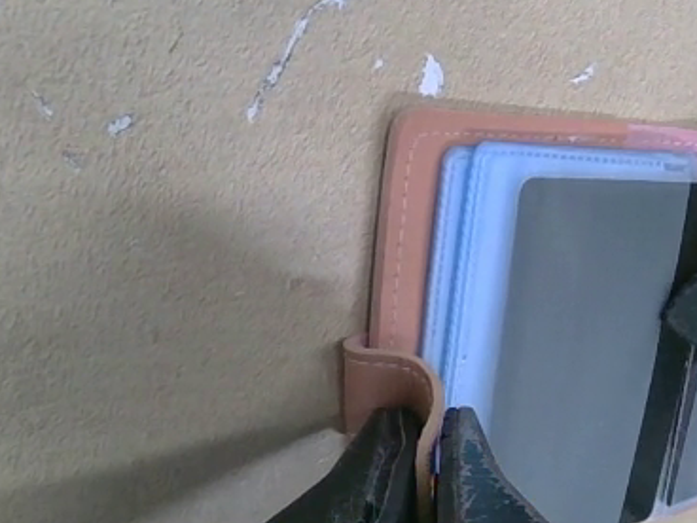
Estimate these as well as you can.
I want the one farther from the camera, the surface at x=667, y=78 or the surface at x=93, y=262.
the surface at x=667, y=78
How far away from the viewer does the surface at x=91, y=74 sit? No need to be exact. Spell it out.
five inches
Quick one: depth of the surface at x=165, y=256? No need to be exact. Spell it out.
five inches
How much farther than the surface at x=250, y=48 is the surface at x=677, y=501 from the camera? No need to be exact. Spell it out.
three inches
